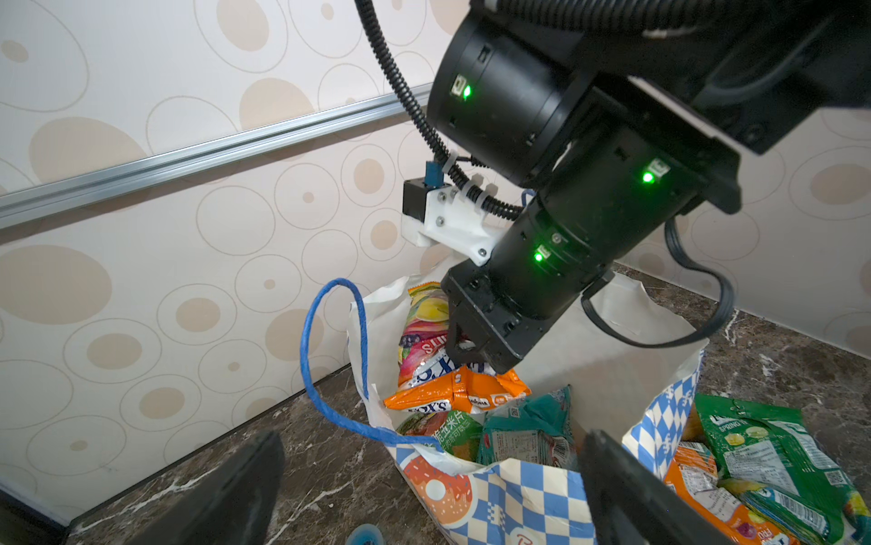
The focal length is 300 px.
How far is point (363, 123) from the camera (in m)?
0.484
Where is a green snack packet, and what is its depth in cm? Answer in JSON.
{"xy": [527, 428], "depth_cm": 38.3}
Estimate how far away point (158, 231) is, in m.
0.427
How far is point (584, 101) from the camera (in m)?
0.129
